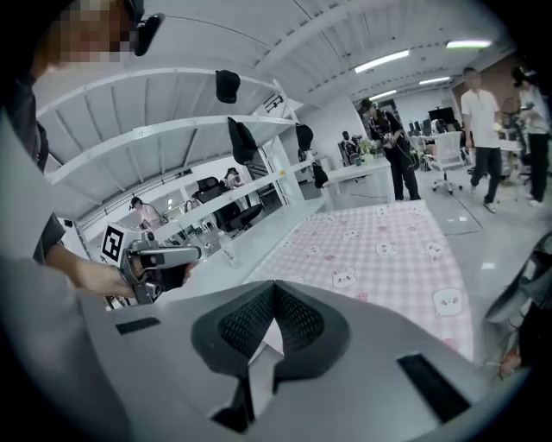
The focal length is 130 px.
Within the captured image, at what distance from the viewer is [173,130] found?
1.411 feet

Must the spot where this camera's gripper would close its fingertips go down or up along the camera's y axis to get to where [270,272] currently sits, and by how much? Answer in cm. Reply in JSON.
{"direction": "down", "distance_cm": 17.3}

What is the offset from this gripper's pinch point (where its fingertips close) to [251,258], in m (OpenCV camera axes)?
(-0.141, 0.175, 0.614)

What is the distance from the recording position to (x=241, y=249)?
2.925 ft

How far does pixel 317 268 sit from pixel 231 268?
495 mm

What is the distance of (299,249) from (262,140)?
119.1 cm

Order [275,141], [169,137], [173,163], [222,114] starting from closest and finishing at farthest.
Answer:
1. [169,137]
2. [173,163]
3. [222,114]
4. [275,141]

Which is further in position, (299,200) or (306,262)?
(299,200)

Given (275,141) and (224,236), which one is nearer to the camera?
(224,236)

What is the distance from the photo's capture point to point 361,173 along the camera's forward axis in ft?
3.720

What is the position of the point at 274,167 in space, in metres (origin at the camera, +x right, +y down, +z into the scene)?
(-0.034, -0.650, 1.577)

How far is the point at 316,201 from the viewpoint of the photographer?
131.5cm

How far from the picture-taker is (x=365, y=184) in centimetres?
281.9

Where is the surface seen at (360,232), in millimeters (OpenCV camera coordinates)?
(359, 61, 509)

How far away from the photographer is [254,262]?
0.662 metres

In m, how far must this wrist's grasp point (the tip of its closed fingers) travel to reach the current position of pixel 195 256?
0.176

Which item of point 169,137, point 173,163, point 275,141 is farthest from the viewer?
point 275,141

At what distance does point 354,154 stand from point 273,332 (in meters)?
4.065

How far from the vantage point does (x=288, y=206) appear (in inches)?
60.35

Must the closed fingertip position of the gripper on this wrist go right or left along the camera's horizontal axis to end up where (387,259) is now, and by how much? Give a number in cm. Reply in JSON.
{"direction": "right", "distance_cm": 35.6}

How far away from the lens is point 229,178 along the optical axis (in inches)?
115.14

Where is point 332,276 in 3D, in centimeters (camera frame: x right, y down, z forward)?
(17.8, 18.8, 38.3)

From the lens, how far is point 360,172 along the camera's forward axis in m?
1.139

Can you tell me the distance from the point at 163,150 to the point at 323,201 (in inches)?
52.21

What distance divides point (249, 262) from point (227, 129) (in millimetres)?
814

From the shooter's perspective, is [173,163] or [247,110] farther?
[247,110]

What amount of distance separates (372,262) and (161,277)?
0.554 metres
